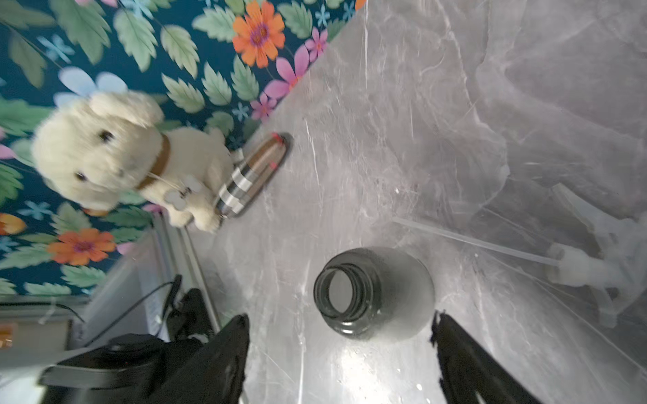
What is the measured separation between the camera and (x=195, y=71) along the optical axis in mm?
400

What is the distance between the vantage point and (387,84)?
1.138ft

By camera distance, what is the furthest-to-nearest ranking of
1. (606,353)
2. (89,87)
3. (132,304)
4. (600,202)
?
(132,304) → (89,87) → (600,202) → (606,353)

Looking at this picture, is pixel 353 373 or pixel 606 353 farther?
pixel 353 373

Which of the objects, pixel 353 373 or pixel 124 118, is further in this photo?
pixel 124 118

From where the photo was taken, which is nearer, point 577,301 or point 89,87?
point 577,301

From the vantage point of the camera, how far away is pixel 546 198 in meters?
0.21

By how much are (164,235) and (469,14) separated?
2.113 feet

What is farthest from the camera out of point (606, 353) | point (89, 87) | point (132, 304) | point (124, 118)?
point (132, 304)

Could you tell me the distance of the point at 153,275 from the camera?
0.45m

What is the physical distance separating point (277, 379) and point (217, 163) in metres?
0.32

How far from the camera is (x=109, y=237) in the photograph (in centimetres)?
48.7

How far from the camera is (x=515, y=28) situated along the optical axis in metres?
0.28

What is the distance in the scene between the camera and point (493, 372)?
64 mm

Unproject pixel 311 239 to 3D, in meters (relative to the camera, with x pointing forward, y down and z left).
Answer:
(0.323, 0.049, 0.014)

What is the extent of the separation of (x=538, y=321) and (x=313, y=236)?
24.5cm

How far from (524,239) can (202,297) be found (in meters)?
0.43

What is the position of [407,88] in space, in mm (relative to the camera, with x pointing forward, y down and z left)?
(328, -155, -124)

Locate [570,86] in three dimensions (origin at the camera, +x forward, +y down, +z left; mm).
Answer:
(231, -117, -268)

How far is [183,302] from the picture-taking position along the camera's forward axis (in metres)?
0.39

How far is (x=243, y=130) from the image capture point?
510mm

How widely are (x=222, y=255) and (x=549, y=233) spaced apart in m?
0.43

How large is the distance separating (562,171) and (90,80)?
1.956 ft
